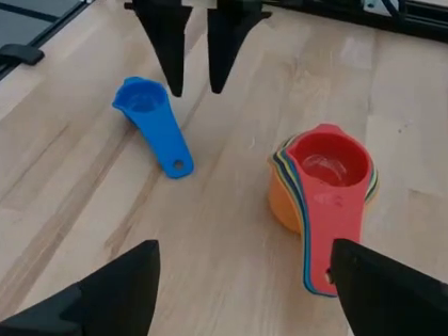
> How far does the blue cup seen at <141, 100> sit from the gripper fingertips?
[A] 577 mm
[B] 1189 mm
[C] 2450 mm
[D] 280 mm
[D]
